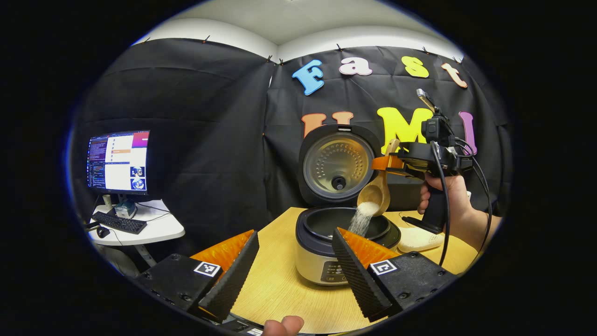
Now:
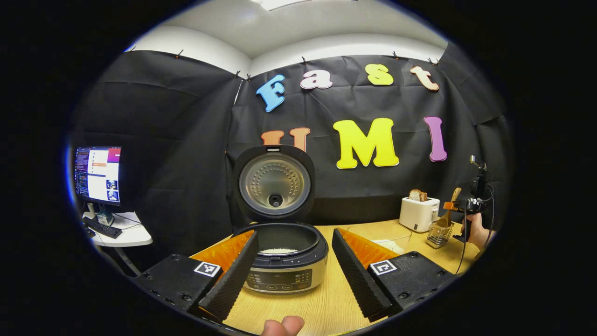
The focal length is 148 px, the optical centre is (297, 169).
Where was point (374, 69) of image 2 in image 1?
[410, 61]
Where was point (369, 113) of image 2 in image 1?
[410, 102]
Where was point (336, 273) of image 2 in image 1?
hidden
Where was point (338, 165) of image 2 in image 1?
[382, 151]
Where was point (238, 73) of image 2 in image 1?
[270, 57]
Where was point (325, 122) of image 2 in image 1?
[368, 108]
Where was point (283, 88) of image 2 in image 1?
[321, 72]
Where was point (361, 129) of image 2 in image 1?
[404, 116]
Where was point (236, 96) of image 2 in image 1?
[270, 80]
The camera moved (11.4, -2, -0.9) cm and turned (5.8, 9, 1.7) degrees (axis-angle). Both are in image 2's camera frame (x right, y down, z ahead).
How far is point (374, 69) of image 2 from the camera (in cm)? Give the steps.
Match in image 1: (410, 61)
Lens distortion: too large to triangulate
Depth by eye ≈ 66.0 cm
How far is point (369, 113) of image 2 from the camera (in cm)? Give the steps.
Match in image 1: (410, 102)
Lens distortion: too large to triangulate
Depth by eye ≈ 69.0 cm
